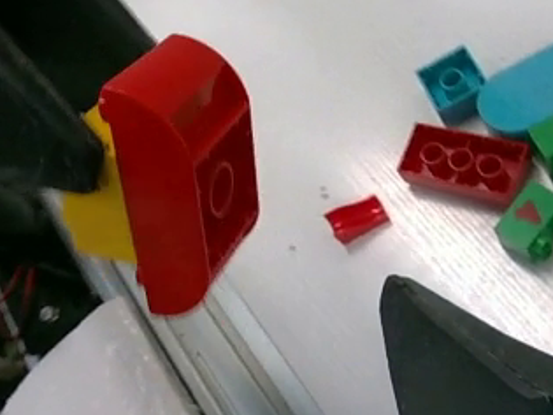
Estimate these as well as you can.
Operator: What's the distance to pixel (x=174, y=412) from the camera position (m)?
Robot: 0.424 m.
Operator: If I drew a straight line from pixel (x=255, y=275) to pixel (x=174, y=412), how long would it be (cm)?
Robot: 9.9 cm.
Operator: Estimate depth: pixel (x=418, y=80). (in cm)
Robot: 43.9 cm.
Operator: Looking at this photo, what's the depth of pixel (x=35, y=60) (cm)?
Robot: 18.5 cm.
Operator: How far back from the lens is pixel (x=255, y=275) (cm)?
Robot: 44.0 cm.
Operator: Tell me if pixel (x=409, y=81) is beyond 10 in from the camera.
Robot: Yep.
